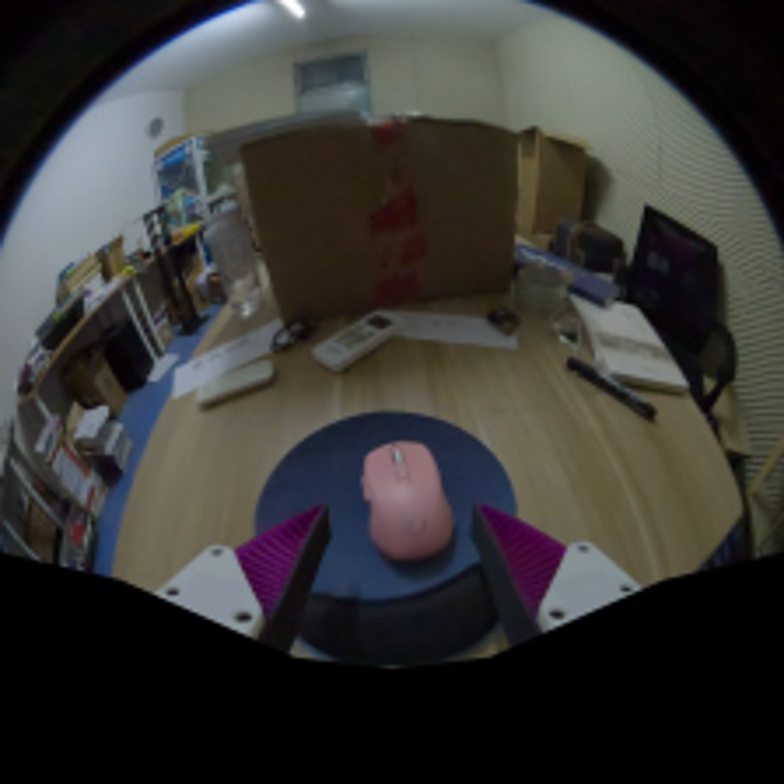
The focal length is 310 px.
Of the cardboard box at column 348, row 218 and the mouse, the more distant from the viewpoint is the cardboard box.
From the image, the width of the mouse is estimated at 5.2cm.
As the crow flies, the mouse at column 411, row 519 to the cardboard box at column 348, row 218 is 38.7cm.
